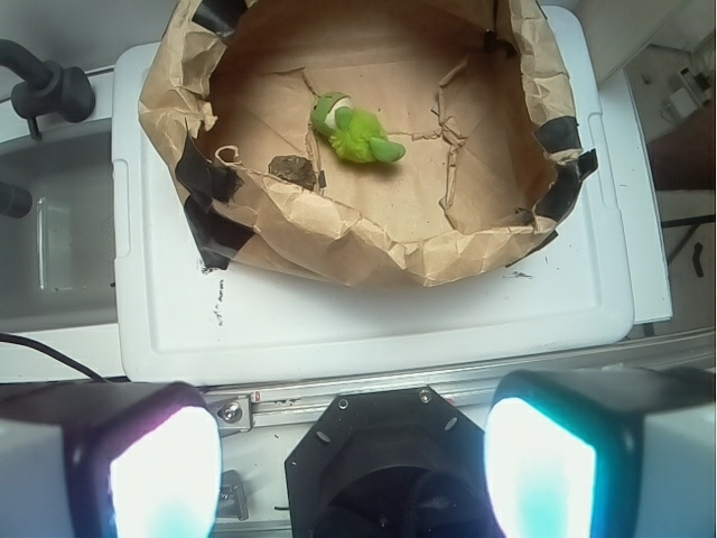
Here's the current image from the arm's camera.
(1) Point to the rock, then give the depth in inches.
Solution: column 292, row 168, 10.8 in
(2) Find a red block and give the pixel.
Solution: I'd need a view that shows the red block, and this one doesn't.
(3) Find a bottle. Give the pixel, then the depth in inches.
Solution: There isn't a bottle in this view.
